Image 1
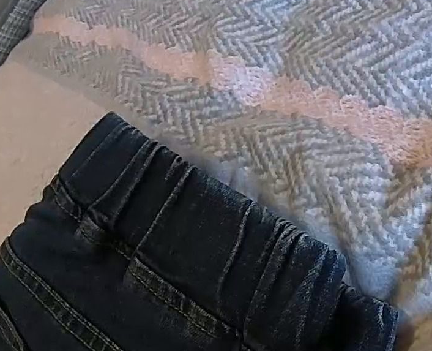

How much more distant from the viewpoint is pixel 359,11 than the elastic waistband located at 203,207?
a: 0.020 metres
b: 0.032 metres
b
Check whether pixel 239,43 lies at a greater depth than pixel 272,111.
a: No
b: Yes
b
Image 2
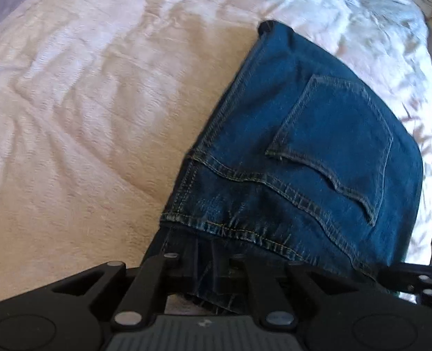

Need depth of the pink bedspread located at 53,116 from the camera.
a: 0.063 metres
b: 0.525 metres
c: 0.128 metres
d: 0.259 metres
d
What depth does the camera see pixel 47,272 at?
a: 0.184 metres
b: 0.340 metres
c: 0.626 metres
a
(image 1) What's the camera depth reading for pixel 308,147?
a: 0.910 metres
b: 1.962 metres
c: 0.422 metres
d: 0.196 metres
d
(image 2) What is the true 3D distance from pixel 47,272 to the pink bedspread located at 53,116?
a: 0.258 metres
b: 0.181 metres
b
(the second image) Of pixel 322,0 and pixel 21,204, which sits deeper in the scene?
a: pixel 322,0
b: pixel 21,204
a
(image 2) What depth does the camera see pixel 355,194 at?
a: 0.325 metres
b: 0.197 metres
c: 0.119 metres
b
